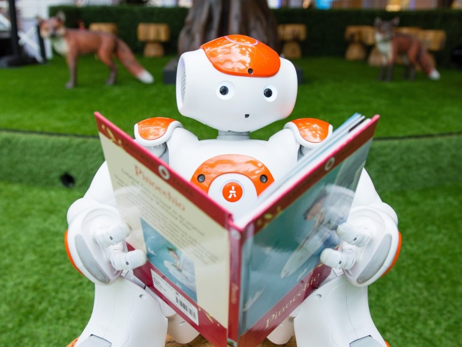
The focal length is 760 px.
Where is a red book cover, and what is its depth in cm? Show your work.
Position in the image: (232, 248)
Edge pixels: (129, 243), (345, 217)
Size in the image = √((345 - 129)² + (243 - 217)²) = 218 px
True size ≈ 19.7 cm
Distance from the camera = focal length · true size / size in the image = 760 · 19.7 / 218 = 68.7 cm
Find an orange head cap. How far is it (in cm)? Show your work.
Position in the image: (242, 56)
Edge pixels: (200, 47), (280, 65)
Size in the image = √((280 - 200)² + (65 - 47)²) = 82 px
True size ≈ 8.8 cm
Distance from the camera = focal length · true size / size in the image = 760 · 8.8 / 82 = 81.6 cm
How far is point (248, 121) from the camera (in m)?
0.834
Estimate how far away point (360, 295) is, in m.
0.829
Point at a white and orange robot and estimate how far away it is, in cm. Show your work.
Position in the image: (251, 167)
Edge pixels: (71, 344), (323, 121)
Size in the image = √((323 - 71)² + (344 - 121)²) = 337 px
True size ≈ 36.1 cm
Distance from the camera = focal length · true size / size in the image = 760 · 36.1 / 337 = 81.4 cm
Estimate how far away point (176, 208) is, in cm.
66.4
